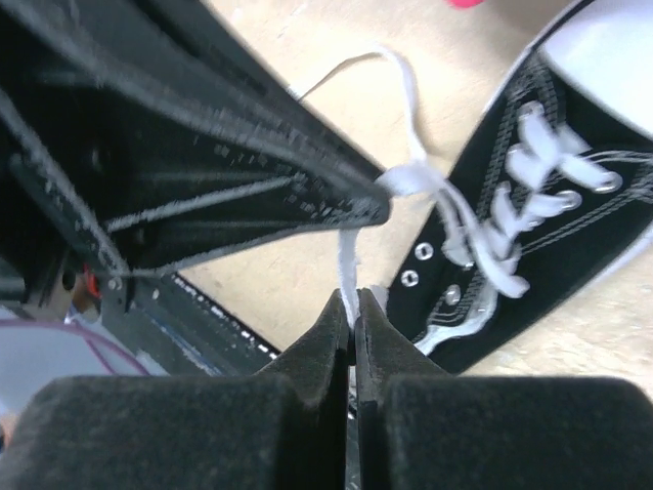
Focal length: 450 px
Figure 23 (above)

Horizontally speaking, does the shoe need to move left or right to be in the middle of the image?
left
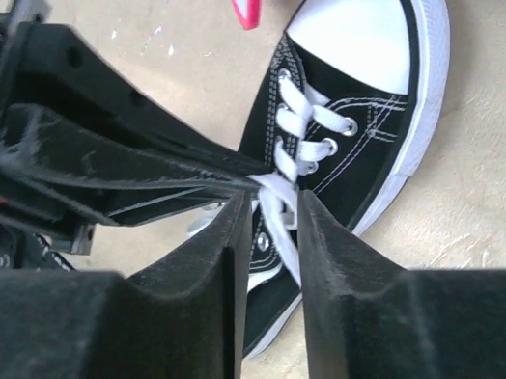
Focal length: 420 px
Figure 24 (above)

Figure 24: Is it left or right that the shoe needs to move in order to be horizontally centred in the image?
left
